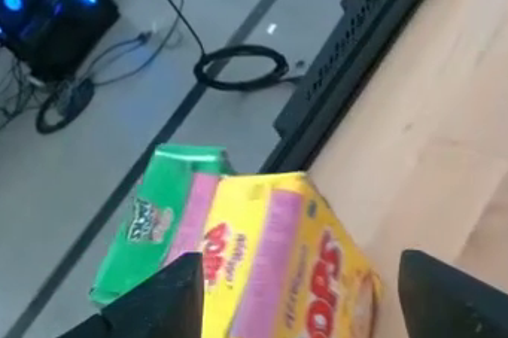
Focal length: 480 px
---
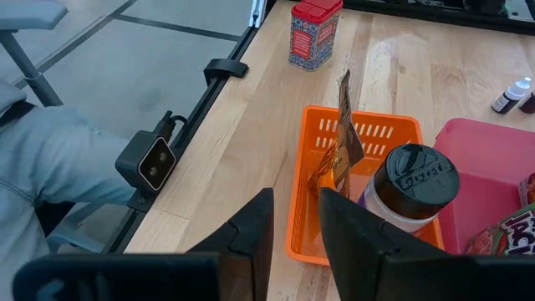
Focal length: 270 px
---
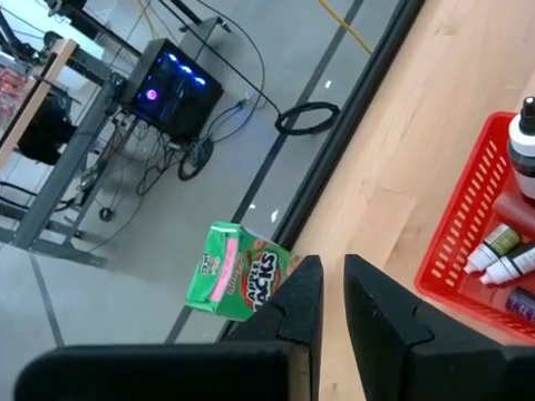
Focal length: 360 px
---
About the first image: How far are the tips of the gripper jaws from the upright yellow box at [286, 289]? About 0.060 m
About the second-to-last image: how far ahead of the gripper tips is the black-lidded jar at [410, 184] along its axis About 0.040 m
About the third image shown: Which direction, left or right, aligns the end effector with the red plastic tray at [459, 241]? Right
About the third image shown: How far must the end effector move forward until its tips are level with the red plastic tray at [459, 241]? About 0.159 m
